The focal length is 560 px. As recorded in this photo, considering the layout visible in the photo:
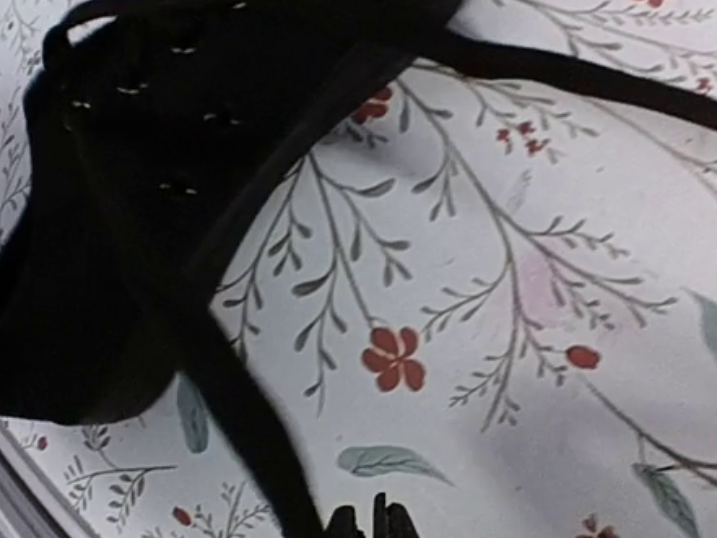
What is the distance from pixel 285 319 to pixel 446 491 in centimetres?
6.6

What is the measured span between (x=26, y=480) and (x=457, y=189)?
0.23m

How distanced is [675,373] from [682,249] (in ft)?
0.09

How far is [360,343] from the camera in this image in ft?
0.48

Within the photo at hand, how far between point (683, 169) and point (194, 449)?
0.536ft

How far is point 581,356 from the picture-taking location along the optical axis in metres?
0.12

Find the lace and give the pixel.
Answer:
[246,425]

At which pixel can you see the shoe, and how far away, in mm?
[213,99], 135 mm

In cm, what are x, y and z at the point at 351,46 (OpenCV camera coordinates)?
(-0.2, -5.7, 13.4)

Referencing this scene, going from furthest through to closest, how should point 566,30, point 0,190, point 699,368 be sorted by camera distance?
point 0,190 → point 566,30 → point 699,368

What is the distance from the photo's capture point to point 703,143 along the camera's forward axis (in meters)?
0.11

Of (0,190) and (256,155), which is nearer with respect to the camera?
(256,155)

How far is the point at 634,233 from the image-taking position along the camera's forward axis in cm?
12.0

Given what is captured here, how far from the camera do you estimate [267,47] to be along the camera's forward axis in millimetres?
131

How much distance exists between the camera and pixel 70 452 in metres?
0.20

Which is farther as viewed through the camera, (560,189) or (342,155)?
(342,155)

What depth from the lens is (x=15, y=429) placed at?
21.9 centimetres

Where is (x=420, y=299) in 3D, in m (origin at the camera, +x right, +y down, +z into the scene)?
(0.016, 0.008, 0.142)

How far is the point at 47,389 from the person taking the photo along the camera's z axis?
143 mm
